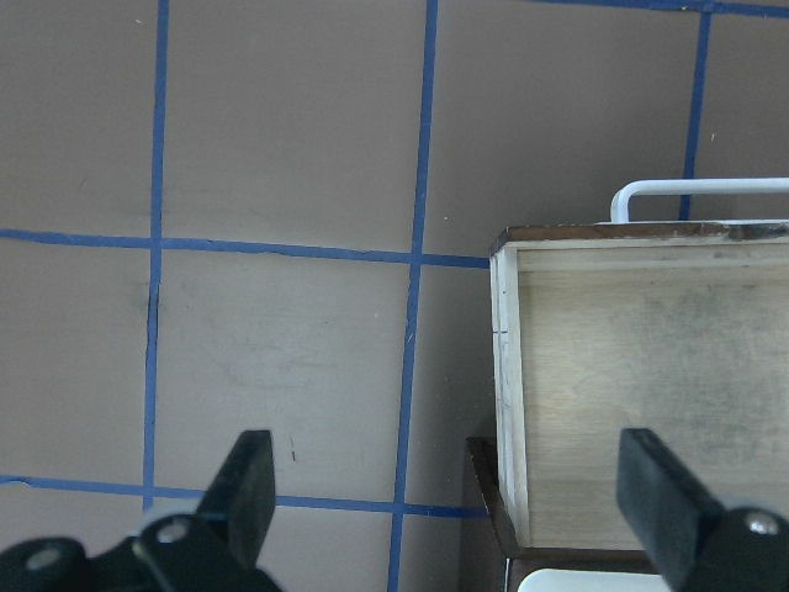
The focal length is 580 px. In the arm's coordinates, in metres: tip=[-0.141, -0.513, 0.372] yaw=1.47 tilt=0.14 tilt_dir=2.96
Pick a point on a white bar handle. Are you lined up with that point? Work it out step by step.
White bar handle: pixel (672, 185)
Where the gripper would land: (422, 308)
Offset right in the image ~ 0.168 m
Offset up in the image ~ 0.093 m
Image right, in the arm's axes = (cos(yaw), sin(yaw)) = (cos(1.47), sin(1.47)) = (0.101, 0.995)
Image up, in the arm's axes = (-sin(yaw), cos(yaw)) = (-0.995, 0.101)
Move = offset right * image right + offset up * image up = 0.168 * (0.101, 0.995) + 0.093 * (-0.995, 0.101) = (-0.076, 0.177) m
New position = tip + move = (-0.141, -0.513) + (-0.076, 0.177) = (-0.217, -0.336) m
Distance to move = sqrt((-0.076)**2 + 0.177**2) = 0.193 m
Lined up (within 0.02 m)? 0.193 >= 0.02, so no
